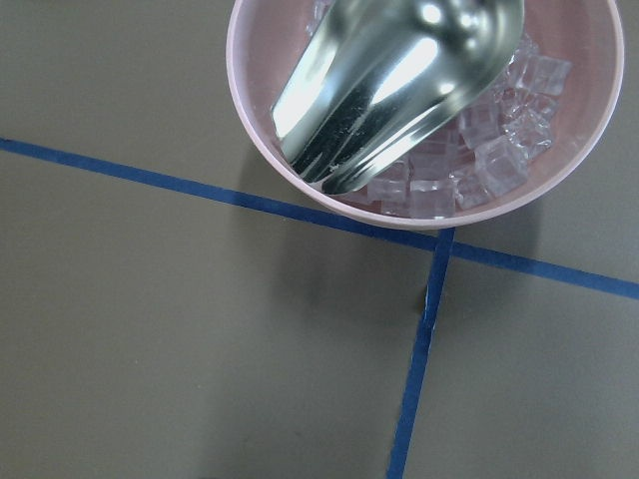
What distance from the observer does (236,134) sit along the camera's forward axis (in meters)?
0.338

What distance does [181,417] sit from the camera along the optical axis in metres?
0.299

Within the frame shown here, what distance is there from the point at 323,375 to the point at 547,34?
0.251 m

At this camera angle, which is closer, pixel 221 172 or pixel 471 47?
pixel 471 47

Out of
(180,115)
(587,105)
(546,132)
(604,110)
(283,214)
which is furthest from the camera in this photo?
(180,115)

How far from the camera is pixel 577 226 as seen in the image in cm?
30.5

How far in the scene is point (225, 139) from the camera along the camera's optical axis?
1.109 feet

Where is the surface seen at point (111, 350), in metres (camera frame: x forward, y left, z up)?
(0.312, 0.141, -0.076)

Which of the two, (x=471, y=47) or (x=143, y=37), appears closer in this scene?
(x=471, y=47)

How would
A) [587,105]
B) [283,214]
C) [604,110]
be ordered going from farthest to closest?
[283,214] > [587,105] > [604,110]

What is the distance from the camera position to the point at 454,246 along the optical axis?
308mm

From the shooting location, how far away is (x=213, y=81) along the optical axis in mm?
349

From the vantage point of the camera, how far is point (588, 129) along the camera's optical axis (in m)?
0.228

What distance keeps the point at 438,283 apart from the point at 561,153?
0.109 metres

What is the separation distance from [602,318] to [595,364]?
1.15 inches

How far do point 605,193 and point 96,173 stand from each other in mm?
358

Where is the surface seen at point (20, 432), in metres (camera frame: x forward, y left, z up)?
(0.305, 0.199, -0.129)

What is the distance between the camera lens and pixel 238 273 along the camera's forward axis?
1.036ft

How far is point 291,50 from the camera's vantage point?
297 mm

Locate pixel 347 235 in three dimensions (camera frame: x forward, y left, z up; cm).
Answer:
(31.6, -1.9, 0.2)

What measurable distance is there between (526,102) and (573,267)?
11.1 centimetres

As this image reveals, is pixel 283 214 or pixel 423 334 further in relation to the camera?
pixel 283 214

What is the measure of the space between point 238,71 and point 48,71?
0.209m
